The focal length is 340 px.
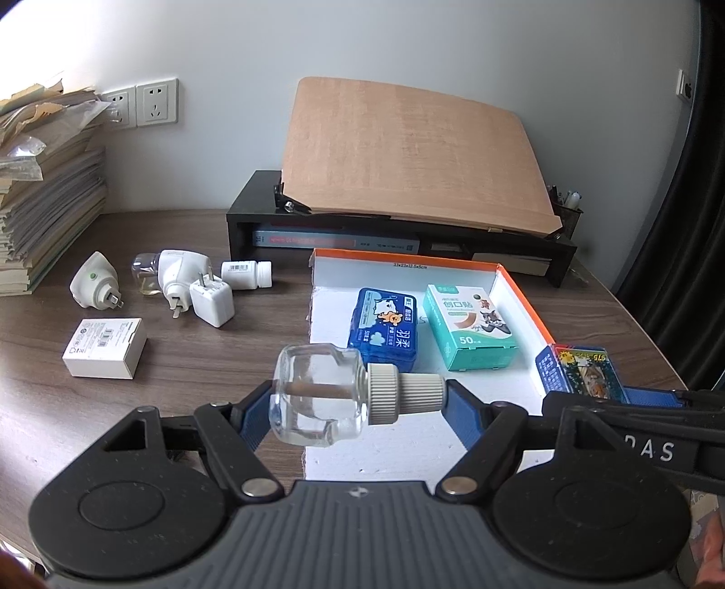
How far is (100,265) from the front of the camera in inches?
11.47

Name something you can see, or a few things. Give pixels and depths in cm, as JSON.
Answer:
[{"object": "small white pill bottle", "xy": [247, 274], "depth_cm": 34.7}, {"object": "cream cap", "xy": [408, 394], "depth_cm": 13.1}, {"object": "tilted wooden board", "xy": [408, 150], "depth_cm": 41.0}, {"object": "white carton", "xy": [104, 346], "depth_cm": 23.5}, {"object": "white diffuser", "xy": [92, 287], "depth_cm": 27.8}]

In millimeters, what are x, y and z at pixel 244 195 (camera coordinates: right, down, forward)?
(-151, -147, 399)

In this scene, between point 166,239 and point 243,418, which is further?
point 166,239

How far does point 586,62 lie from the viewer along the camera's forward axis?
0.41 m

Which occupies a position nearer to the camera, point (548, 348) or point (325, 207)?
point (548, 348)

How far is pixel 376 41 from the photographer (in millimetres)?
405

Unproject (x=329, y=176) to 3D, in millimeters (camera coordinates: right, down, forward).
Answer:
(-38, -158, 379)

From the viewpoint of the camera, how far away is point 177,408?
0.23m

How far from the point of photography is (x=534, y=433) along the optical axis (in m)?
0.09

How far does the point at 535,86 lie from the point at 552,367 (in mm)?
563

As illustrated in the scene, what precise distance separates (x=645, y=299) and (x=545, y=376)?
80.2 centimetres

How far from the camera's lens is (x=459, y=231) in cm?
39.1

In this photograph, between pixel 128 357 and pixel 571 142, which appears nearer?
pixel 128 357

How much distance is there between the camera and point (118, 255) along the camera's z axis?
0.39m

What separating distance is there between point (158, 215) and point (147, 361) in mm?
357

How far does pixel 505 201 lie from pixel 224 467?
17.84 inches

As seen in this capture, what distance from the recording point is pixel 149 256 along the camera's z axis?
12.30 inches
